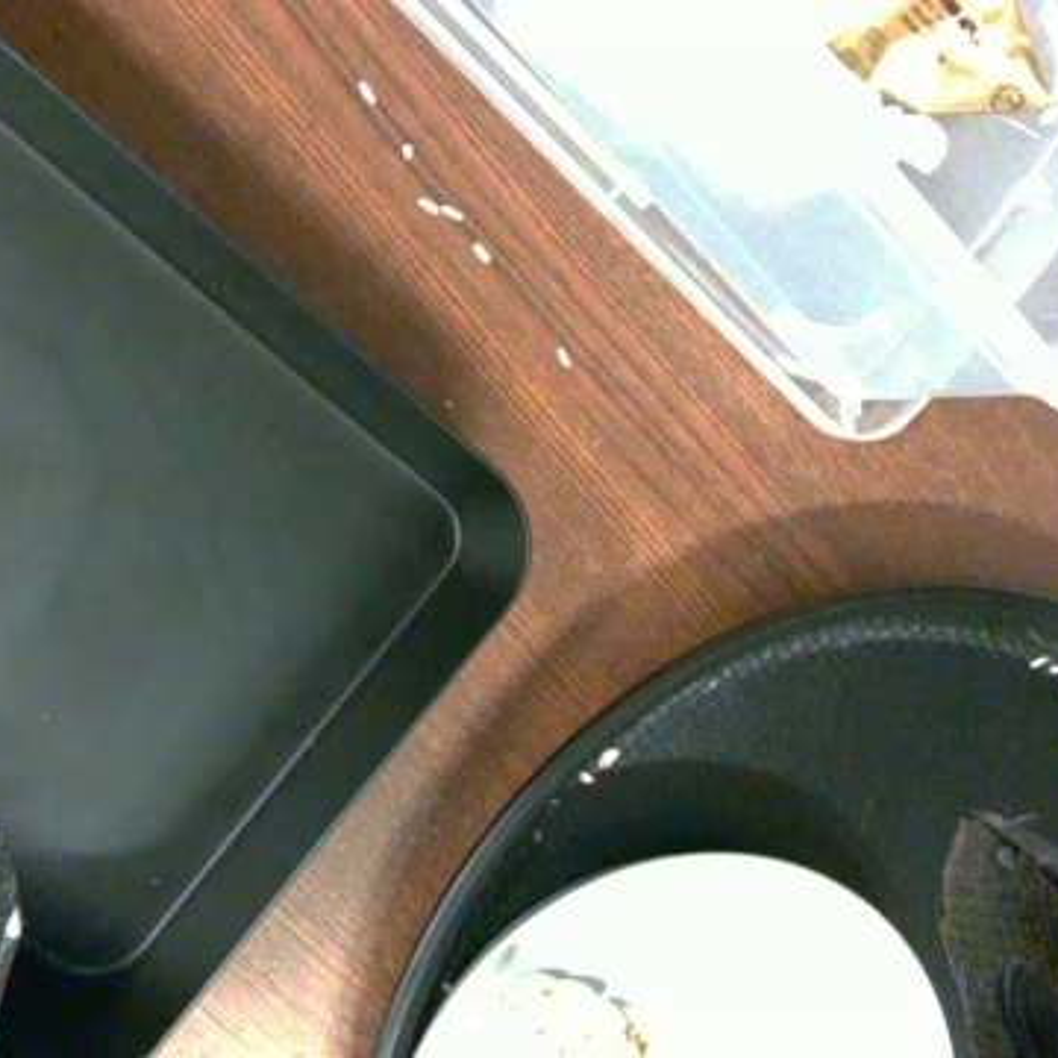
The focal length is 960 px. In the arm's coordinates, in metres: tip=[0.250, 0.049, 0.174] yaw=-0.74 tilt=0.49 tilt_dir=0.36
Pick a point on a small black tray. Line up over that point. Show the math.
Small black tray: at (30, 553)
Going straight down, the gripper lands at: (332, 635)
Error right in the picture ≈ -0.080 m
Error up in the picture ≈ 0.023 m
Picture right, in the arm's axes = (cos(yaw), sin(yaw)) = (cos(-0.74), sin(-0.74)) = (0.738, -0.674)
Picture up, in the arm's axes = (-sin(yaw), cos(yaw)) = (0.674, 0.738)
Move = error right × picture right + error up × picture up = -0.080 × (0.738, -0.674) + 0.023 × (0.674, 0.738) = (-0.044, 0.071) m
New position = tip + move = (0.250, 0.049) + (-0.044, 0.071) = (0.206, 0.120) m
Distance to move = √((-0.044)² + 0.071²) = 0.084 m
Lined up to begin with (within 0.02 m)? 0.084 ≥ 0.02, so no
